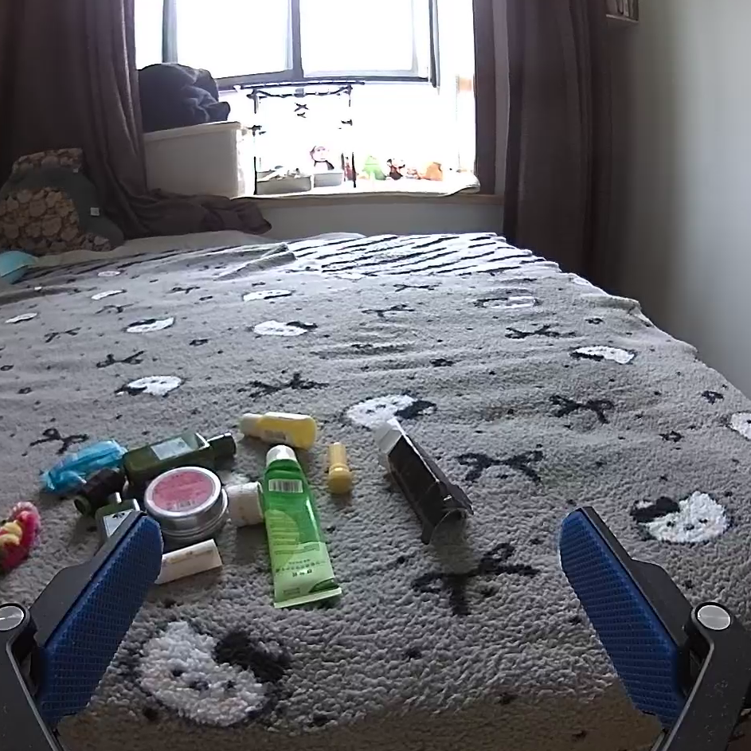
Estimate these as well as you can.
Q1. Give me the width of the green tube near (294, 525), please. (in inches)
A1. 1.6

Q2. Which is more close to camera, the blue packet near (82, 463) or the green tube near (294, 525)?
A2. green tube

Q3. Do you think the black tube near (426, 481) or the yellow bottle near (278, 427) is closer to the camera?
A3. black tube

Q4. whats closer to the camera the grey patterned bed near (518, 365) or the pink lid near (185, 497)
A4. pink lid

